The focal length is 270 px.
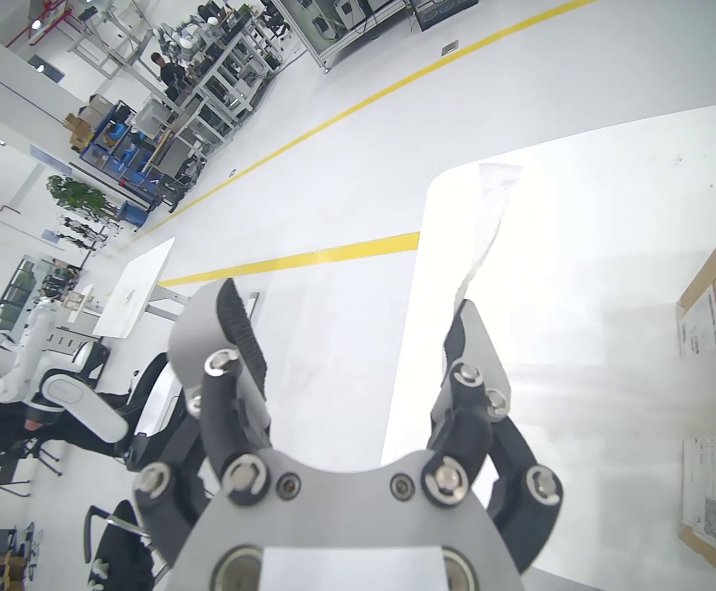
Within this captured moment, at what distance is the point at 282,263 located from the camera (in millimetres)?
1887

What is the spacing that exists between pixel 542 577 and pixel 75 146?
22.311 feet

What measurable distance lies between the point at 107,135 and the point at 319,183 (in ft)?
15.888

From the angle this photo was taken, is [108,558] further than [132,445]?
No

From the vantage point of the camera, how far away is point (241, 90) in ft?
12.948

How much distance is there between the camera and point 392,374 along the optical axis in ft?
3.573

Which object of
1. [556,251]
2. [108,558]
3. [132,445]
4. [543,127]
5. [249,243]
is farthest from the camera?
[249,243]

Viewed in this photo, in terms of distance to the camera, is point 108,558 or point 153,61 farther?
point 153,61

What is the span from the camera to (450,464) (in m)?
0.062

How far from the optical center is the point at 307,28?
263.8 cm

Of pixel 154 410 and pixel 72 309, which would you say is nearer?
pixel 154 410

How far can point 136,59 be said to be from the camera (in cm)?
381.6

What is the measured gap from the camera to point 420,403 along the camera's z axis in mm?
389

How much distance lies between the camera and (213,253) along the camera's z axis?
8.916 ft

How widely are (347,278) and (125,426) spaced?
152.2cm

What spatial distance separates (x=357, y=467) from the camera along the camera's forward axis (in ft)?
3.339

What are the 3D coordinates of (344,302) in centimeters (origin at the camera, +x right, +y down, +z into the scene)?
(-2.3, 1.8, 139.3)

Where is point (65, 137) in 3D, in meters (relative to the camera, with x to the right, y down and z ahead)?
(-4.908, -2.783, 4.142)

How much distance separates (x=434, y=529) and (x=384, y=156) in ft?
6.294

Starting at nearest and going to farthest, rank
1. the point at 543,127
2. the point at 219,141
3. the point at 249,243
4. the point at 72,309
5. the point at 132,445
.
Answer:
the point at 543,127
the point at 132,445
the point at 249,243
the point at 72,309
the point at 219,141

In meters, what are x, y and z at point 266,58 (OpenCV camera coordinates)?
(-1.342, -3.913, 4.134)

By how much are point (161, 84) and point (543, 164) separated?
245.16 inches

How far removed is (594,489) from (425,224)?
440 mm
